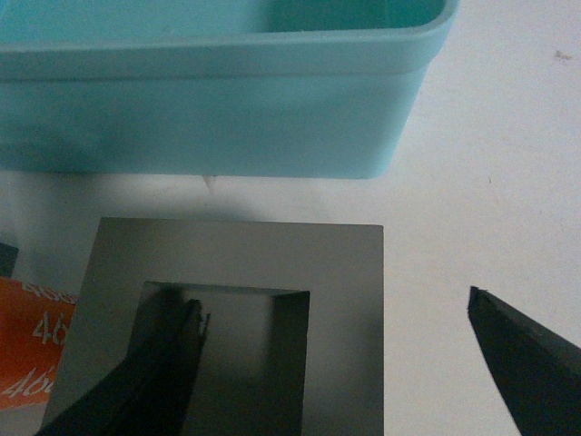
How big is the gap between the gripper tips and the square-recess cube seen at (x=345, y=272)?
Estimated at 1.1 centimetres.
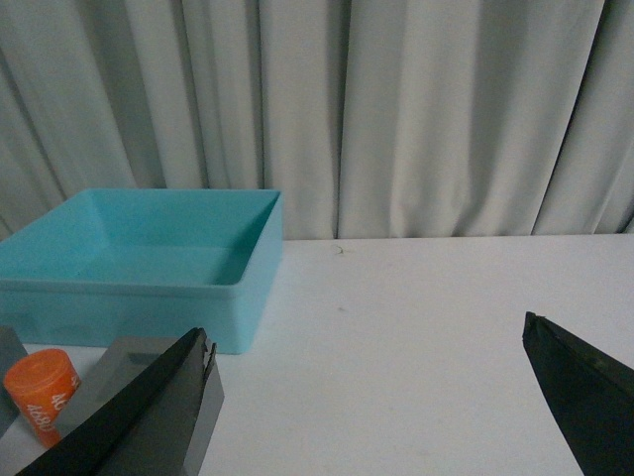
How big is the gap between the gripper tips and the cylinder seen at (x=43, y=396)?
Estimated at 33.8 centimetres.
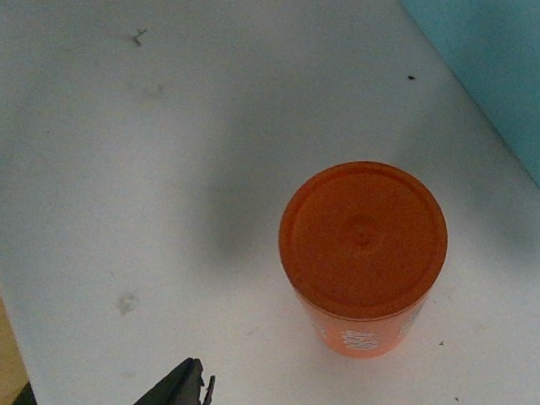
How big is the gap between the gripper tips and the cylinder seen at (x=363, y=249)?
Estimated at 3.2 centimetres.
